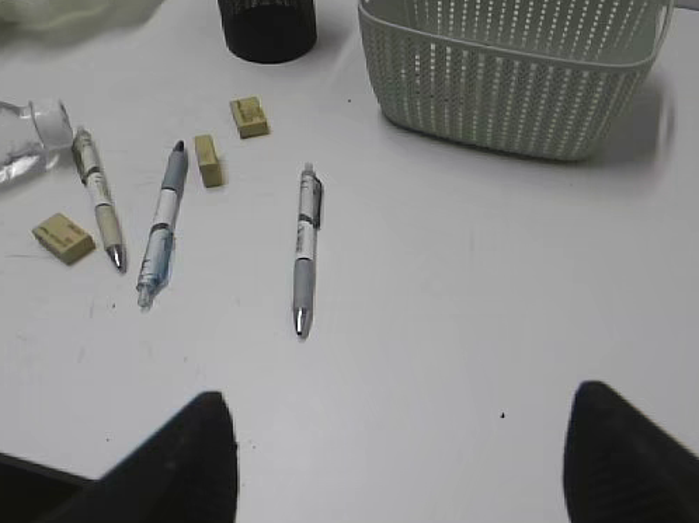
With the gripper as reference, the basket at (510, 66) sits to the right.
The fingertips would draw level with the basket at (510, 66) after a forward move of 0.356 m.
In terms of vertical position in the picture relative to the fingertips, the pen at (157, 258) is further up.
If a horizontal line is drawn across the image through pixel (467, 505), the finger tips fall above it.
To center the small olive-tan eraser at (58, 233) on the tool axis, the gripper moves 0.211 m left and 0.073 m down.
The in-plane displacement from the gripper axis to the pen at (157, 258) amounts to 0.149 m left and 0.087 m down.
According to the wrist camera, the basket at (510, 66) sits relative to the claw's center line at 0.022 m up.
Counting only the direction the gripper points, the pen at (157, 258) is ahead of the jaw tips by 0.307 m.
